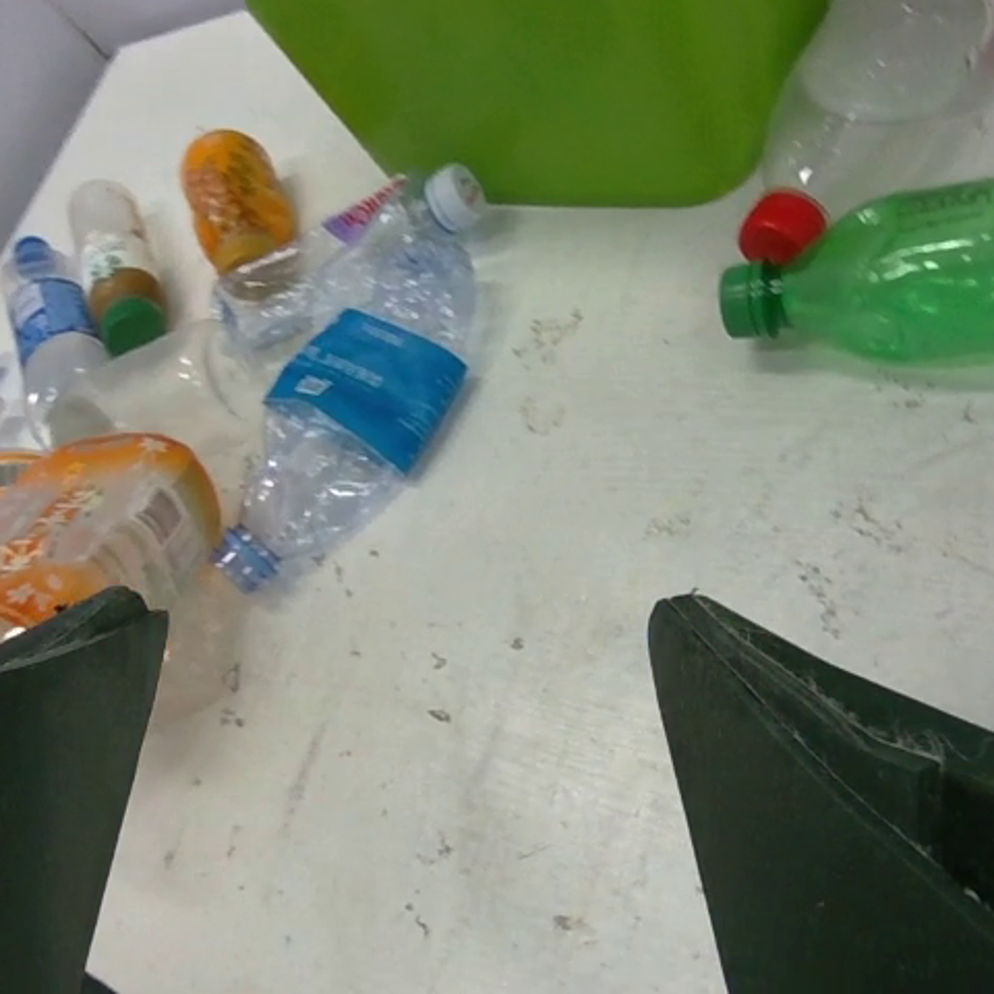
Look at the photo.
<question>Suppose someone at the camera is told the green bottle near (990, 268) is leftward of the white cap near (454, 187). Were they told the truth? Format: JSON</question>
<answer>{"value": "no"}</answer>
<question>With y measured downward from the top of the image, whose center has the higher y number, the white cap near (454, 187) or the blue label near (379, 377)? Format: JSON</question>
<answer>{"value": "the blue label"}</answer>
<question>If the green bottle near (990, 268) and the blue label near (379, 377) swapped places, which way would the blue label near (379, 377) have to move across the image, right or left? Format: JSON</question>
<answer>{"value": "right"}</answer>
